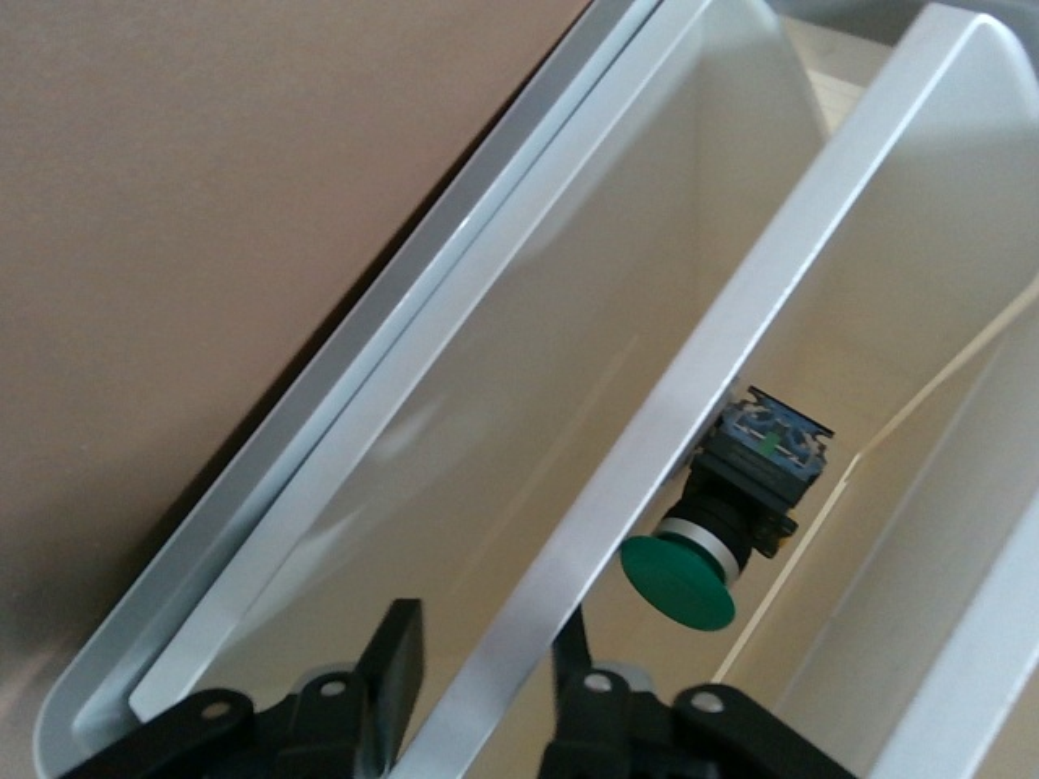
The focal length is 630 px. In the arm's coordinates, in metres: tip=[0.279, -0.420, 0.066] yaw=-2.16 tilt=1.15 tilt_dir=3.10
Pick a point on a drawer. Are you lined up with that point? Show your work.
Drawer: at (715, 359)
Spot straight below the gripper: (371, 532)
Offset right in the picture ≈ 0.066 m
Offset up in the picture ≈ 0.062 m
Picture right, in the arm's axes = (cos(yaw), sin(yaw)) = (cos(-2.16), sin(-2.16)) = (-0.556, -0.831)
Picture up, in the arm's axes = (-sin(yaw), cos(yaw)) = (0.831, -0.556)
Move = offset right × picture right + offset up × picture up = 0.066 × (-0.556, -0.831) + 0.062 × (0.831, -0.556) = (0.015, -0.089) m
Goal = tip + move = (0.279, -0.420) + (0.015, -0.089) = (0.294, -0.509) m
Distance to move = √(0.015² + (-0.089)²) = 0.090 m
Lined up (within 0.02 m)? 0.090 ≥ 0.02, so no
